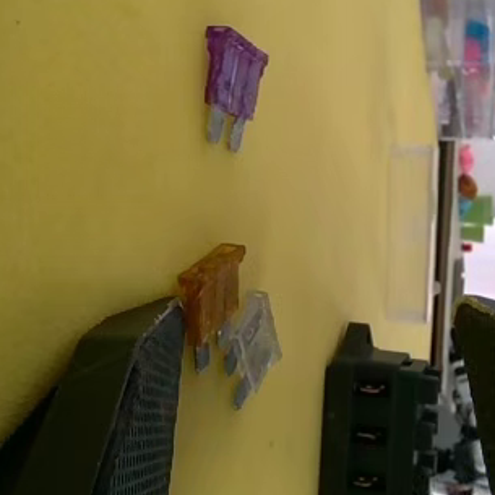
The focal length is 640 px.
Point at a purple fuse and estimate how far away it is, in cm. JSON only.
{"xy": [236, 60], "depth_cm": 11.4}
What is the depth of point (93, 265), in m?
0.09
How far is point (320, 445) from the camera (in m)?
0.20
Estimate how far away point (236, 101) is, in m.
0.12
